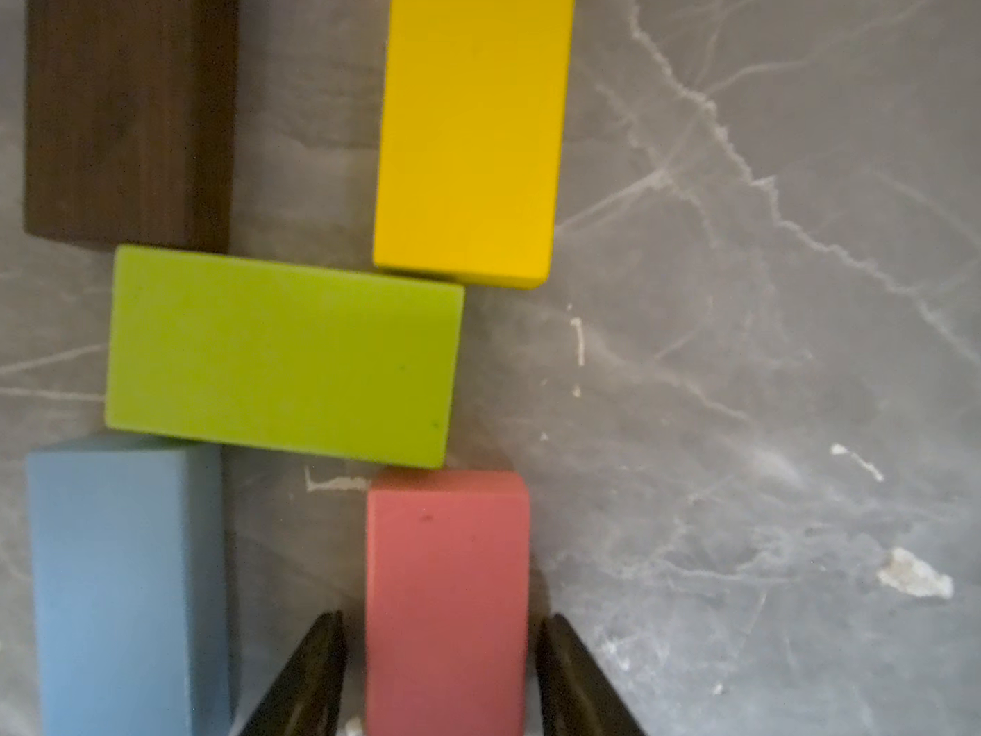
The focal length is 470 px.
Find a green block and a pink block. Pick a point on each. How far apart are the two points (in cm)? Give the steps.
Green block: pixel (263, 354), depth ~ 8.0 cm
Pink block: pixel (448, 522), depth ~ 8.0 cm
Gap across the image ~ 4.2 cm
Depth gap = 8.0 - 8.0 = 0.0 cm
Distance = sqrt(gap across the image**2 + depth gap**2) = sqrt(4.2**2 + 0.0**2) = 4.2 cm
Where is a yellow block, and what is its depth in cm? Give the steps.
Location: (480, 30)
Opposite edges: (383, 118), (561, 131)
Apparent size = sqrt((561 - 383)**2 + (131 - 118)**2) = 178 px
True size ~ 2.9 cm
Depth = focal length * true size / apparent size = 470 * 2.9 / 178 = 7.7 cm
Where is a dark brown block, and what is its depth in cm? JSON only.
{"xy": [133, 39], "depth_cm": 7.7}
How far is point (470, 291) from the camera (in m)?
0.092
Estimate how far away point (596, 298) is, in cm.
9.1
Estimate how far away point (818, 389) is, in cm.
9.1
